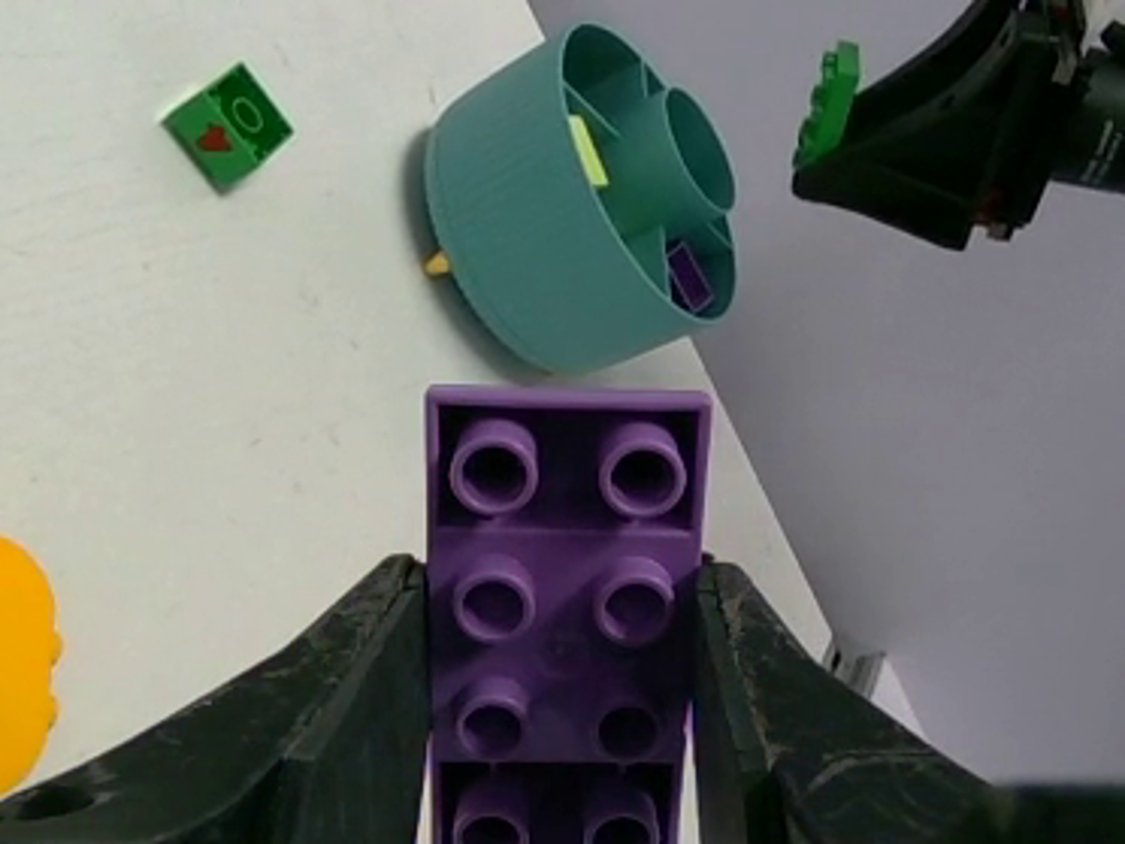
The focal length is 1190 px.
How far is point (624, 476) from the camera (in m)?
0.138
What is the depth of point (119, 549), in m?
0.350
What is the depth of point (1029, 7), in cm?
47.8
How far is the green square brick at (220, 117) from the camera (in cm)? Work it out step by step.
True size ≈ 3.1 cm
Edge pixels: (201, 92), (258, 166)
Size in pixels = sqrt((258 - 201)^2 + (166 - 92)^2) = 93 px
Depth = focal length * true size / size in pixels = 1190 * 3.1 / 93 = 39.7 cm
